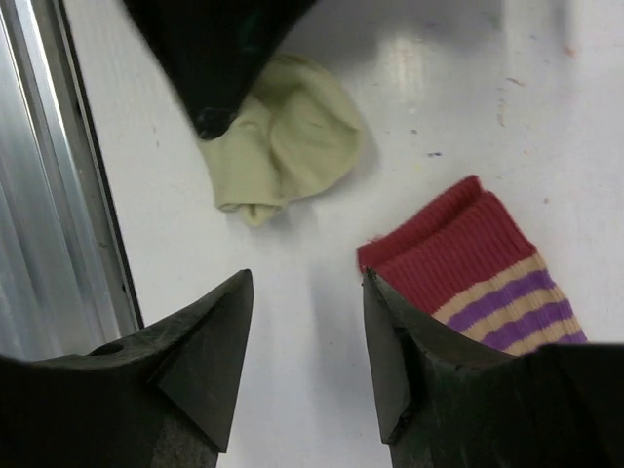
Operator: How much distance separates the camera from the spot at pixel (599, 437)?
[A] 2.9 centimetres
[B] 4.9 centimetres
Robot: [A]
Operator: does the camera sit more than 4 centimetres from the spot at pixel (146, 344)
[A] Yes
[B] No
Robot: [A]
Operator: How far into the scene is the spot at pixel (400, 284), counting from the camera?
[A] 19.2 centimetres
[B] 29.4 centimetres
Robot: [A]
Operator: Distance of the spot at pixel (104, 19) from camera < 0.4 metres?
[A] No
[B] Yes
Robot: [B]
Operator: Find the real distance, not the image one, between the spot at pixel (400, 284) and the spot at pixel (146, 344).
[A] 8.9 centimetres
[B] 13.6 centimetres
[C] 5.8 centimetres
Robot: [B]
